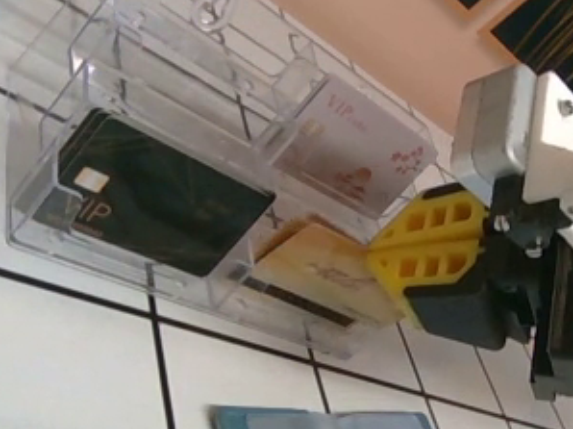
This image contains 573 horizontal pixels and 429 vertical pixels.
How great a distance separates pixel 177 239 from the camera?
0.319m

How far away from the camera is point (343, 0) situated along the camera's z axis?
0.736 m

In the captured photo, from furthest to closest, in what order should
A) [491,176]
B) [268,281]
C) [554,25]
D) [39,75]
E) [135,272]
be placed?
[554,25], [39,75], [268,281], [135,272], [491,176]

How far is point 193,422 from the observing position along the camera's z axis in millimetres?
301

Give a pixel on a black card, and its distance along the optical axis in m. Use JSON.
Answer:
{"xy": [166, 195], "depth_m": 0.307}

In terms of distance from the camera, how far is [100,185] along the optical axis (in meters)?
0.298

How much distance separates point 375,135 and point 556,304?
0.124 metres

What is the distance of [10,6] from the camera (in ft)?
1.276

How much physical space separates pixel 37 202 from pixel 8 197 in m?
0.016

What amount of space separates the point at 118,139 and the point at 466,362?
12.94 inches

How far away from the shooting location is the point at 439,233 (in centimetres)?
31.6

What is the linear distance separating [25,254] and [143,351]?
5.8cm

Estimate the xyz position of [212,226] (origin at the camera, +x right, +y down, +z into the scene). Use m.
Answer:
(-0.030, 0.005, 0.318)

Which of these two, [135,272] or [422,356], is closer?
[135,272]

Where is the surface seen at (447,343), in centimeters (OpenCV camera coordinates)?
(11.2, 9.0, 51.9)

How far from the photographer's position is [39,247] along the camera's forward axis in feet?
0.990

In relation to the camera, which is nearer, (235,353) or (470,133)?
(470,133)

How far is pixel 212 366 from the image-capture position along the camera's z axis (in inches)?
13.00
